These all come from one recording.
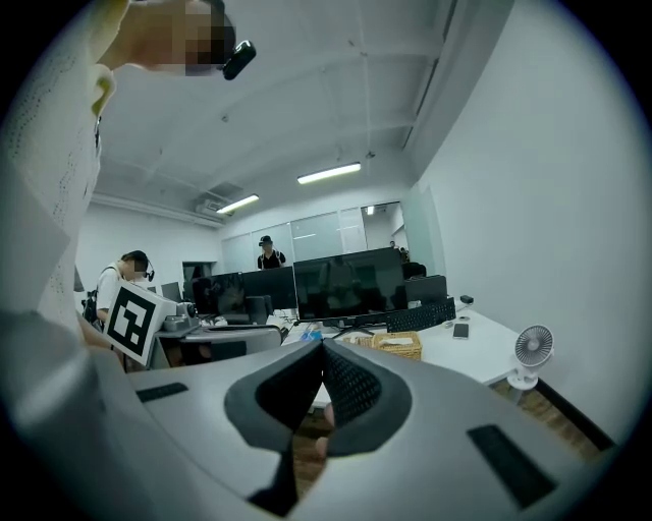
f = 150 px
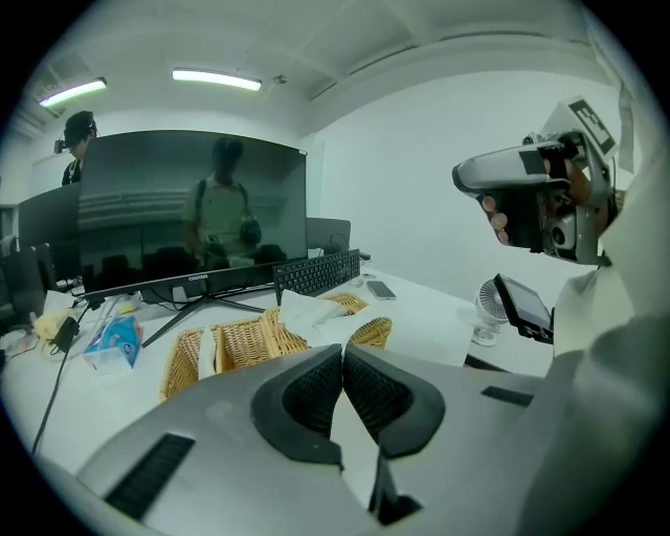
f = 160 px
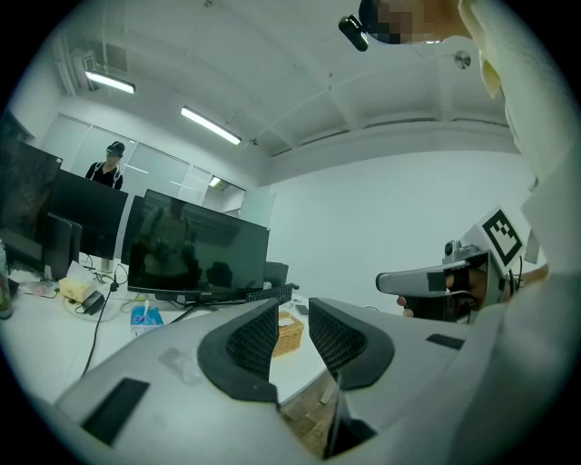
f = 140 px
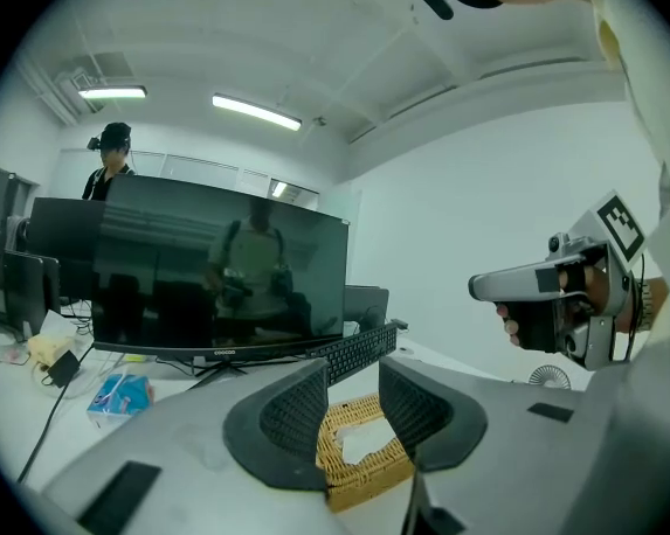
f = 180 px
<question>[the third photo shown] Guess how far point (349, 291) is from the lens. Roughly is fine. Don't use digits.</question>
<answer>five feet</answer>
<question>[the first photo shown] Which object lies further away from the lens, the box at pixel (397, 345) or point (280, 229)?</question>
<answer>point (280, 229)</answer>
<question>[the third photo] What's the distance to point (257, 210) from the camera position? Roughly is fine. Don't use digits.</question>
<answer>ten feet</answer>
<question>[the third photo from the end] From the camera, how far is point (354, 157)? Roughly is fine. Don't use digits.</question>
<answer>six feet</answer>
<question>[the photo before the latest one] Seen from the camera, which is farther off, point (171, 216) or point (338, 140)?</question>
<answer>point (338, 140)</answer>
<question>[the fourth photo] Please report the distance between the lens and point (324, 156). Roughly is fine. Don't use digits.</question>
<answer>ten feet</answer>
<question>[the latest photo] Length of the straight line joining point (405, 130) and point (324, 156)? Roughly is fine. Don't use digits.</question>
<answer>five feet</answer>
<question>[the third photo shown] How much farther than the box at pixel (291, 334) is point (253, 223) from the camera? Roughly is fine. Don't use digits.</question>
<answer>one foot</answer>
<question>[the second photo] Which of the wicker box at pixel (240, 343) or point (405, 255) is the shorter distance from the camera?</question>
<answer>the wicker box at pixel (240, 343)</answer>
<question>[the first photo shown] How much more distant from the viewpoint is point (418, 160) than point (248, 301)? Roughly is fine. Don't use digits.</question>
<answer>five feet</answer>
